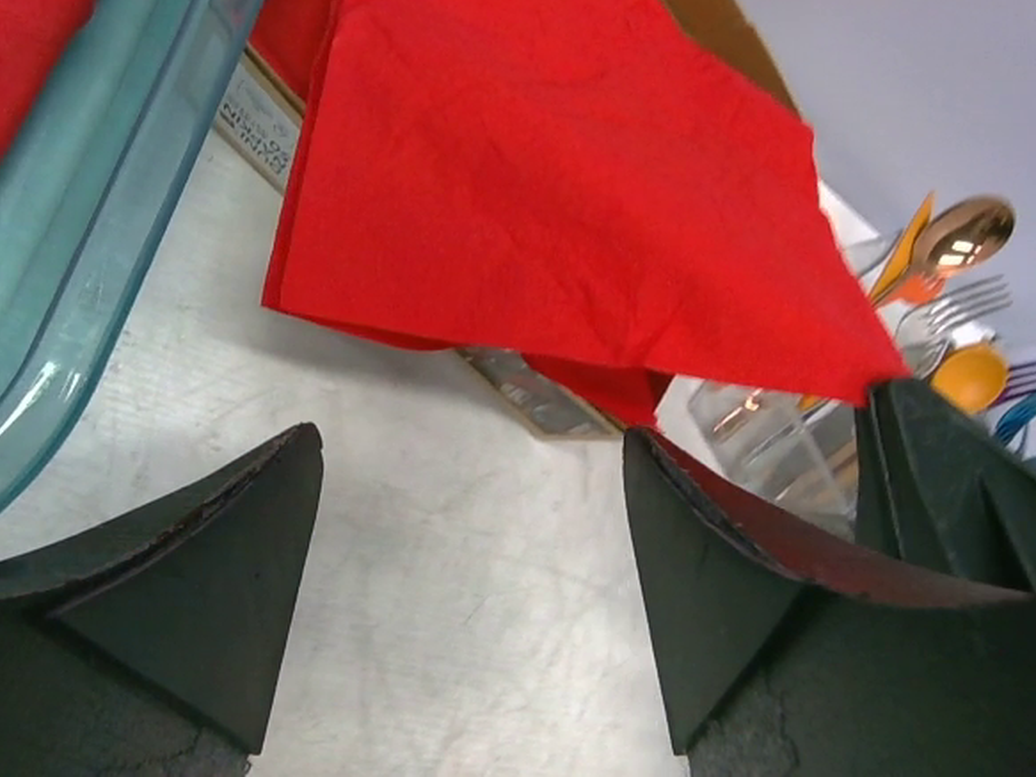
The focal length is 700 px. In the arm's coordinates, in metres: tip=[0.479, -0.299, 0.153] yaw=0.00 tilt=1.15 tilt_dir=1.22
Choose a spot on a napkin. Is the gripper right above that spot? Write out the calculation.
Napkin: pixel (539, 176)
Spot straight below the gripper: (270, 444)
Error right in the image ≈ 0.036 m
Error up in the image ≈ 0.076 m
Image right, in the arm's axes = (cos(yaw), sin(yaw)) = (cos(0.00), sin(0.00)) = (1.000, 0.000)
Image up, in the arm's axes = (-sin(yaw), cos(yaw)) = (0.000, 1.000)
Move = error right · image right + error up · image up = 0.036 · (1.000, 0.000) + 0.076 · (0.000, 1.000) = (0.036, 0.076) m
Target = tip + move = (0.479, -0.299) + (0.036, 0.076) = (0.515, -0.223) m
Distance to move = √(0.036² + 0.076²) = 0.084 m
Lined up (within 0.02 m)? 0.084 ≥ 0.02, so no
